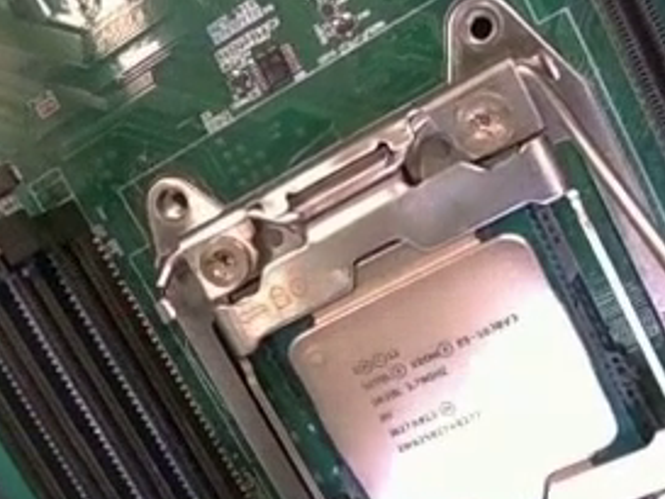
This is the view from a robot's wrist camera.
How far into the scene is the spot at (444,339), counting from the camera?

15.3cm.

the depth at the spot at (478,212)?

14.8cm.

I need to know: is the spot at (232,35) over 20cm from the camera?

No.

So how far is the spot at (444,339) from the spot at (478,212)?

2.0cm.

